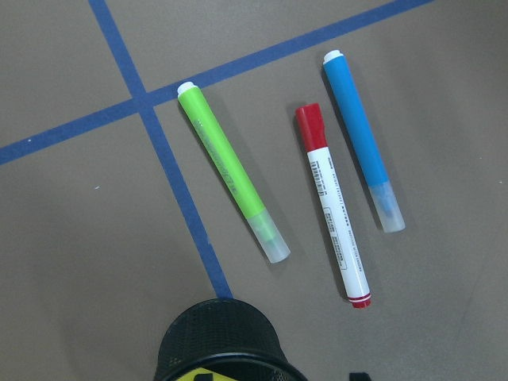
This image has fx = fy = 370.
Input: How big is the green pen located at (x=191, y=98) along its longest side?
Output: Approximately 0.13 metres
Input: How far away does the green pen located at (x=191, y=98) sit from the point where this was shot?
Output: Approximately 0.24 metres
